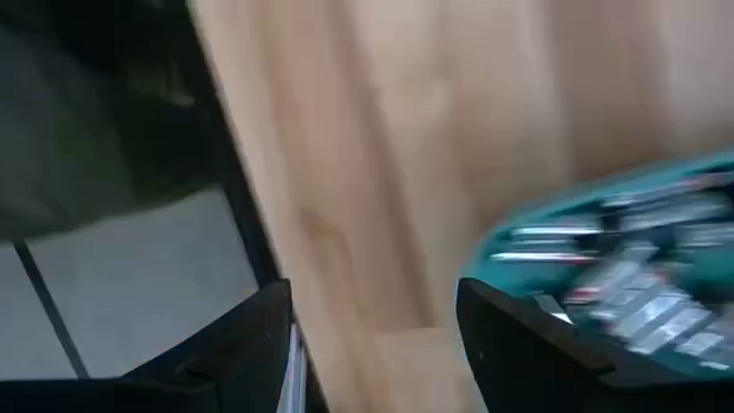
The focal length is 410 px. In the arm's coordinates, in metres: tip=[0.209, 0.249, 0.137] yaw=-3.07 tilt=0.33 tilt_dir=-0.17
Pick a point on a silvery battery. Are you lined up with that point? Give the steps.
Silvery battery: at (693, 207)
Going straight down, the gripper lands at: (436, 194)
Error right in the picture: about 0.124 m
Error up in the picture: about 0.001 m
Picture right, in the arm's axes = (cos(yaw), sin(yaw)) = (cos(-3.07), sin(-3.07)) = (-0.997, -0.072)
Picture up, in the arm's axes = (-sin(yaw), cos(yaw)) = (0.072, -0.997)
Move = error right * picture right + error up * picture up = 0.124 * (-0.997, -0.072) + 0.001 * (0.072, -0.997) = (-0.124, -0.010) m
New position = tip + move = (0.209, 0.249) + (-0.124, -0.010) = (0.085, 0.239) m
Distance to move = sqrt((-0.124)^2 + (-0.010)^2) = 0.124 m
Lined up (within 0.02 m)? 0.124 >= 0.02, so no
